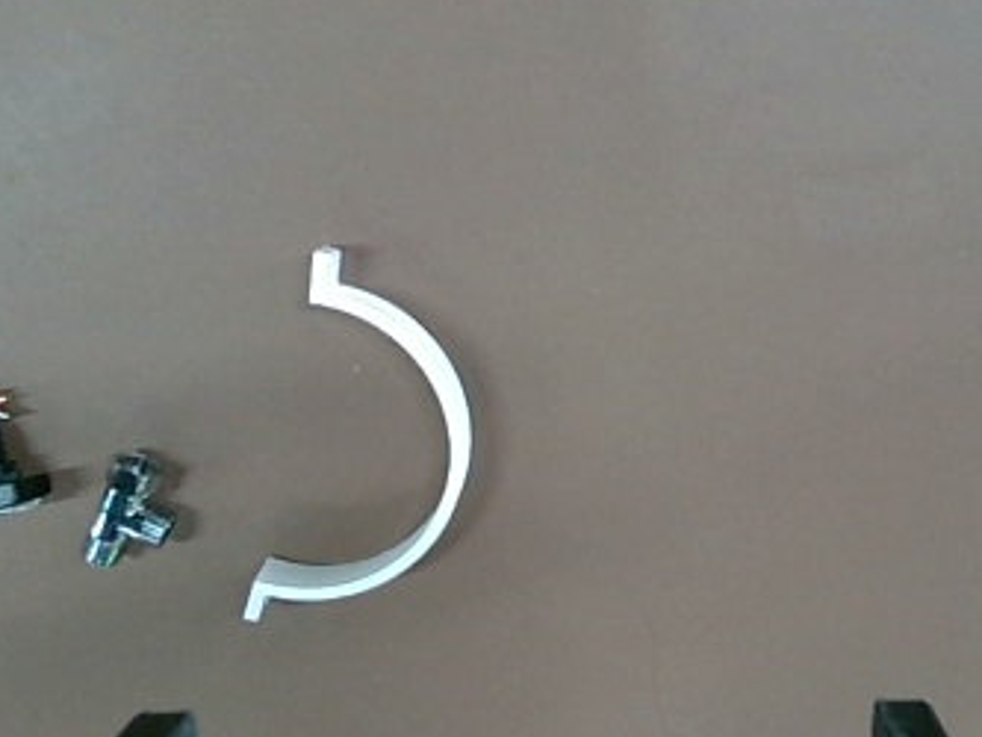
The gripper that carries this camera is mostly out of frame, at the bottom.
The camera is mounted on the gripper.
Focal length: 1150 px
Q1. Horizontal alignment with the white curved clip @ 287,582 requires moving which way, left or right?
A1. left

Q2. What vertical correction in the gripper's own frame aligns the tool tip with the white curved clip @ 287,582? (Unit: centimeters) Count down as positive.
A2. 11.4

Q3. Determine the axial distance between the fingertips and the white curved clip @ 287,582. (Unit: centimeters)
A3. 40.1

